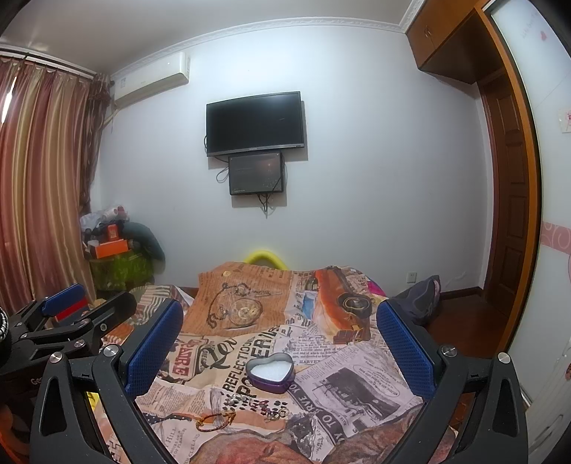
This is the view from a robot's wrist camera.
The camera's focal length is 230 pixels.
**In this image, which is closer: the spot at (359, 411) or the spot at (379, 387)?**
The spot at (359, 411)

**What's the distance from my viewpoint to the spot at (121, 178)?**
1.74 m

**Depth estimate for the spot at (438, 218), please.**
1.57 m

**distance camera the spot at (249, 271)**
1.04 m

**Camera-to-spot at (427, 257) range?**
1.64 m

**Could you estimate how far the spot at (260, 220) is from the camera?**
1.70 m

